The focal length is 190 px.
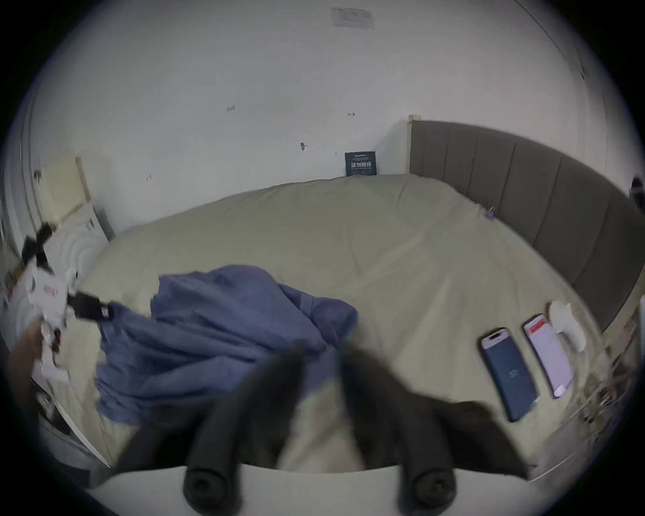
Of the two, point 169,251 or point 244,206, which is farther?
point 244,206

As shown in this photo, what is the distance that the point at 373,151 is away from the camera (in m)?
0.939

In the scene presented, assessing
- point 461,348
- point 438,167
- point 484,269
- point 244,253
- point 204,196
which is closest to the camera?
point 461,348

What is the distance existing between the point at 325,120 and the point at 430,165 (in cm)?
56.5

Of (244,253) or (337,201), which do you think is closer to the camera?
(244,253)

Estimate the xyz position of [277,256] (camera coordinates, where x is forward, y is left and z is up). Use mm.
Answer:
(419, 101, 5)

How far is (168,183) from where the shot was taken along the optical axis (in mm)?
843

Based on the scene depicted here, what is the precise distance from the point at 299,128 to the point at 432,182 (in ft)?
2.275

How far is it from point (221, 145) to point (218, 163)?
3.94 inches

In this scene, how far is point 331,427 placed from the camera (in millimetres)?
156

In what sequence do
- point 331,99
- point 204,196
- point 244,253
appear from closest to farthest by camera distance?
point 244,253 → point 331,99 → point 204,196

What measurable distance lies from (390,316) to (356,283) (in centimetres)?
8.6

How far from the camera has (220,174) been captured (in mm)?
891

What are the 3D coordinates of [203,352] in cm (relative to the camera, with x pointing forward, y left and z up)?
(20.0, 15.6, -12.4)

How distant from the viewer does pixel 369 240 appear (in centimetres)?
42.7

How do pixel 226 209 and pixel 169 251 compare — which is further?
pixel 226 209

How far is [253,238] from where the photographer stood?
50.0 centimetres

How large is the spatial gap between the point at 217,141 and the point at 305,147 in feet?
1.564

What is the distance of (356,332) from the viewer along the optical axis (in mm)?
259

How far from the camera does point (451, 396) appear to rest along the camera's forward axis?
162 millimetres

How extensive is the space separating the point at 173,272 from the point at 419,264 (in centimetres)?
59.4

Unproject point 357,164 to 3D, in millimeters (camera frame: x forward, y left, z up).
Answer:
(973, -193, 525)

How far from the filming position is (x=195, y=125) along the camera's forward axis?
2.298 ft
